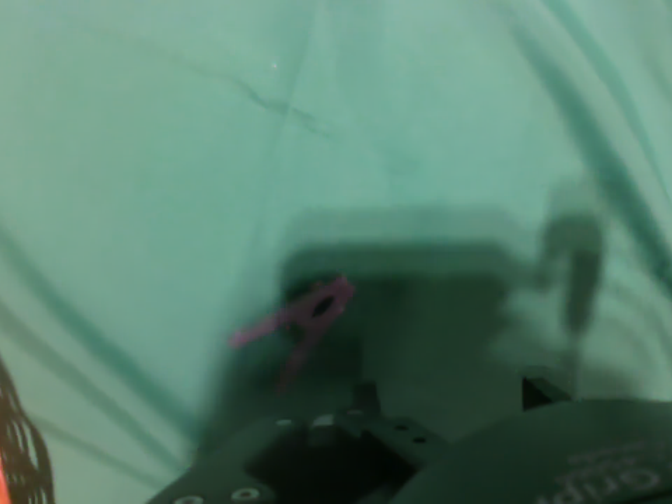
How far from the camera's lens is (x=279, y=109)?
0.838 feet

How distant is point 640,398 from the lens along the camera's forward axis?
0.934 feet

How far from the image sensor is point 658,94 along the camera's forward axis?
265mm

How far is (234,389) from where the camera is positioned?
0.885ft

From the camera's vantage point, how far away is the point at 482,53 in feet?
0.85

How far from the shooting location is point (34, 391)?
0.863 feet

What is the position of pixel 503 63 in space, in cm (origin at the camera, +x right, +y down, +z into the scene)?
(6.8, -7.7, 25.9)

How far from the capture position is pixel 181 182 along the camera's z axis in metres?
0.26

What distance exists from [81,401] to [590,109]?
0.24 m

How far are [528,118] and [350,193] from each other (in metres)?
0.08

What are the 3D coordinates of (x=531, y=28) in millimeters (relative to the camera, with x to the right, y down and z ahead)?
(79, -91, 258)

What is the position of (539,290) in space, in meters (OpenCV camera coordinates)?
(0.089, 0.017, 0.275)

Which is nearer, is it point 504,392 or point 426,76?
point 426,76

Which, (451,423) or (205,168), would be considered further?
(451,423)

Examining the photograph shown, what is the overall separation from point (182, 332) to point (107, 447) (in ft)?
0.19

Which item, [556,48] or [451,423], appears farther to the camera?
[451,423]

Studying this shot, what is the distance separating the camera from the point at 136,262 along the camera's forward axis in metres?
0.26

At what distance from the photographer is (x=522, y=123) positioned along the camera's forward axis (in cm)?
26.3

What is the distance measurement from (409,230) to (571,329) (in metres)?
0.09

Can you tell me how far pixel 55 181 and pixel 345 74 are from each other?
0.12 m

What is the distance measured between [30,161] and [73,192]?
0.78 inches
